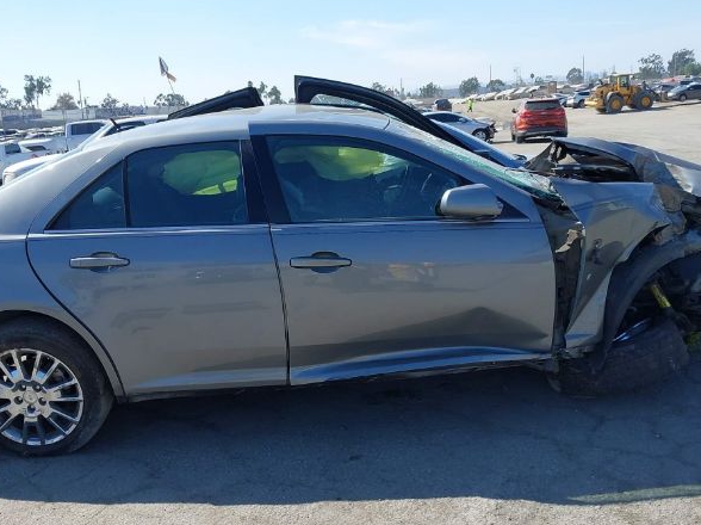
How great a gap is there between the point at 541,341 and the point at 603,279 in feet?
1.67

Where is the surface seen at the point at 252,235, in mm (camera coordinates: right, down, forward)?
(-491, -134, 3746)

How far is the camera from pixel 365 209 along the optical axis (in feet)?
12.7

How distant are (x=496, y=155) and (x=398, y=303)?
220cm

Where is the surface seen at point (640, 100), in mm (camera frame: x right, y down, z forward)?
(19262, -10728, 50419)

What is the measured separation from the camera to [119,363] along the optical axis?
3796mm

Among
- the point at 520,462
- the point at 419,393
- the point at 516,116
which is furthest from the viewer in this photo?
the point at 516,116

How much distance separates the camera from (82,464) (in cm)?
385

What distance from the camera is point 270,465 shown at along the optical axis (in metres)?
3.76

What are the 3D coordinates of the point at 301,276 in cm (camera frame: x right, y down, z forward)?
(-25, 7, 373)

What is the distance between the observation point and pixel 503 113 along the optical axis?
6428 centimetres

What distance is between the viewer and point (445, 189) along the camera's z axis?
3952 mm

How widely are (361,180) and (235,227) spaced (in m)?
0.70

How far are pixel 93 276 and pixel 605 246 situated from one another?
2.71 metres

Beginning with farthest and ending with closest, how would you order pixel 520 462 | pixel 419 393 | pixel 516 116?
pixel 516 116, pixel 419 393, pixel 520 462

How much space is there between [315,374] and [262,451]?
19.4 inches

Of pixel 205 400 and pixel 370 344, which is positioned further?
pixel 205 400

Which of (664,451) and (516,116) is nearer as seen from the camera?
(664,451)

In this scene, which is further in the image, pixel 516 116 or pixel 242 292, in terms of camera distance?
pixel 516 116

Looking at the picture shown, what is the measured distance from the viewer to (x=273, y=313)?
375cm

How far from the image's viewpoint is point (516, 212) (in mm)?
3915

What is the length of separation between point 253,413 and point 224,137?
1.58m

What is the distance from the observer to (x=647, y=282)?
14.3 feet
